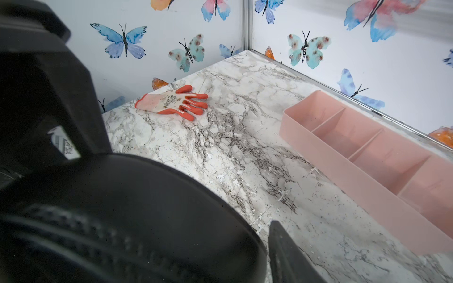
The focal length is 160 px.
Q: From the camera's view, which side of the storage roll near <331, 161> should I push, left or right, to slide it toward the glove near <171, 101>?
A: Right
Q: If the glove near <171, 101> is ranked as less distant from the camera than the storage roll near <331, 161>, is that ranking correct or wrong?
A: Wrong
Q: Which side of the storage roll near <331, 161> is the glove near <171, 101> on, right or left?
A: Left
